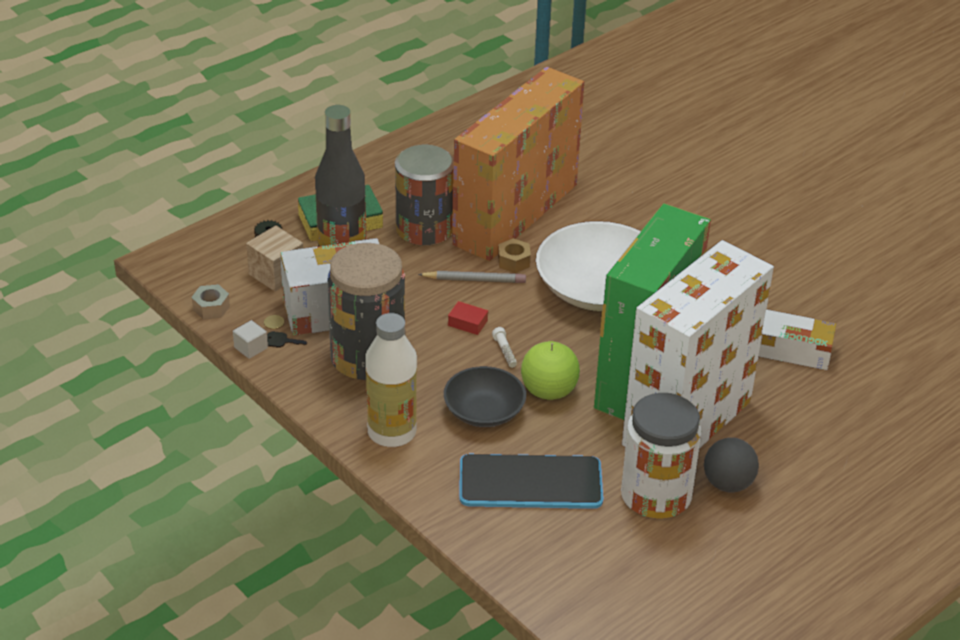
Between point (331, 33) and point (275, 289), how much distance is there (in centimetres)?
185.0

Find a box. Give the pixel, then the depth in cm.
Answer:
(516, 162), 213.1 cm

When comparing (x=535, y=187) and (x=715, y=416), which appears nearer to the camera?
(x=715, y=416)

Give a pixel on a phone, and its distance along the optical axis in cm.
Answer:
(530, 481), 188.0 cm

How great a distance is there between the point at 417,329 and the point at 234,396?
966 mm

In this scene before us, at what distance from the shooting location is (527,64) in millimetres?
3793

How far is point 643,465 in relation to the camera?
1.80m

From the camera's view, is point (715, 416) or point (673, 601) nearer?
point (673, 601)

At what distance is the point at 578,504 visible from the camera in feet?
6.09

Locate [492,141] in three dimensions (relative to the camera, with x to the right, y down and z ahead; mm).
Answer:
(15, -215, 2095)

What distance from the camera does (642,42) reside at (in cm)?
258.3

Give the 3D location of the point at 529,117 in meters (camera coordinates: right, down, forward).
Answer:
(0.061, -0.249, 2.136)

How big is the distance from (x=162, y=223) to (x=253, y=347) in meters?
1.37

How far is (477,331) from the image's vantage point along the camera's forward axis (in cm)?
206.9

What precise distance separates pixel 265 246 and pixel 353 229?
112 millimetres

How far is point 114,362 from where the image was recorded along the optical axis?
303.1 centimetres

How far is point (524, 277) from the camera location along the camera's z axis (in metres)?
2.14

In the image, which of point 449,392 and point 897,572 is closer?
point 897,572

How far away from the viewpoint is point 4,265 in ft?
10.58
